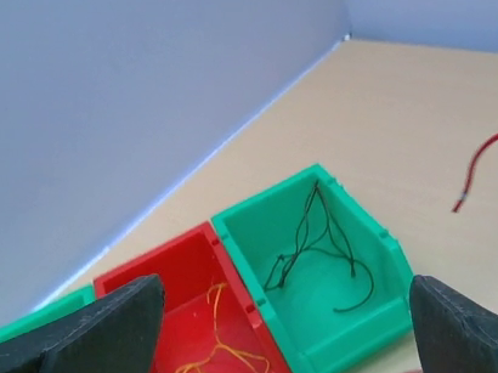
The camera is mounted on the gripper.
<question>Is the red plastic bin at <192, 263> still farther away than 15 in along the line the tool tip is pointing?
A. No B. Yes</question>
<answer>A.</answer>
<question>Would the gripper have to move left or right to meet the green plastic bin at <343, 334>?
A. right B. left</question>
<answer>A.</answer>
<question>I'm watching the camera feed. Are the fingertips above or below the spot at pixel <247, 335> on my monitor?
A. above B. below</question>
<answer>A.</answer>
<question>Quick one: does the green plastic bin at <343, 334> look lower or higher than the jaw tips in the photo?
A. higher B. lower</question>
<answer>B.</answer>
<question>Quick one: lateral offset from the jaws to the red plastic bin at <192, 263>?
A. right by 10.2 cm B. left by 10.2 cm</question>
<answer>B.</answer>
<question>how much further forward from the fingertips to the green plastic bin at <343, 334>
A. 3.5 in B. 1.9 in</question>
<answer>A.</answer>
